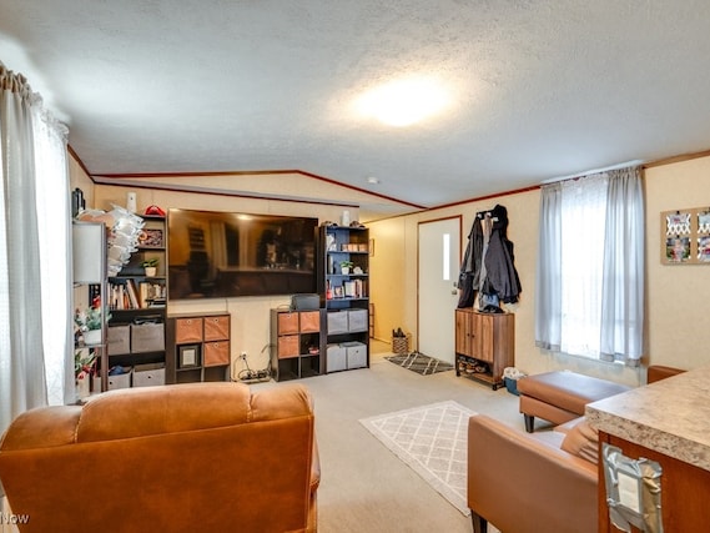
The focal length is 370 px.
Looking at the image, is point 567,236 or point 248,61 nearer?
point 248,61

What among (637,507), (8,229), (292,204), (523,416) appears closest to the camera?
(637,507)

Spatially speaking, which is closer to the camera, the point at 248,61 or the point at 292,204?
the point at 248,61

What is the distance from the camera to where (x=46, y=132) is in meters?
2.01

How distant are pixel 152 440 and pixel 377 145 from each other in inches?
106

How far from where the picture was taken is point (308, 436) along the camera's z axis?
1241 millimetres

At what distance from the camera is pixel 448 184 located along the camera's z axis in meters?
4.14

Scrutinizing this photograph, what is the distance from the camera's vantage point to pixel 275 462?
4.01 feet

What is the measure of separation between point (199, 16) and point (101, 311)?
2.21 m

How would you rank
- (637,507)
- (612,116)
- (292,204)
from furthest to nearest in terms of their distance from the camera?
(292,204)
(612,116)
(637,507)

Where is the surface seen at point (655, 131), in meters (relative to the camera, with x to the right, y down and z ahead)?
(2.01, -0.90, 2.43)

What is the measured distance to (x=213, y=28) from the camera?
1.50 metres

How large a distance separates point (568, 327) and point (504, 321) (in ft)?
2.17

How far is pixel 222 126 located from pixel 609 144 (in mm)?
2836

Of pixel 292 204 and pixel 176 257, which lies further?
pixel 292 204

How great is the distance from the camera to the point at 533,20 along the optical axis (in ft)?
4.84

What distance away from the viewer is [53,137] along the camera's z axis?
2.10m

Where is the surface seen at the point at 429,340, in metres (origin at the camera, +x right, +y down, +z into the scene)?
(1.12, 1.10, 5.46)

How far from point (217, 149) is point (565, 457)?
3158 mm

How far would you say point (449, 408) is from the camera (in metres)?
3.39

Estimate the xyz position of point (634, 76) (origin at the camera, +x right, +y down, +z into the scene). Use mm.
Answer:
(1400, -949, 1820)

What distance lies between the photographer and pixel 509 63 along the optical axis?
1786 mm

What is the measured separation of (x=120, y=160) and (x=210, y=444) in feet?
9.93
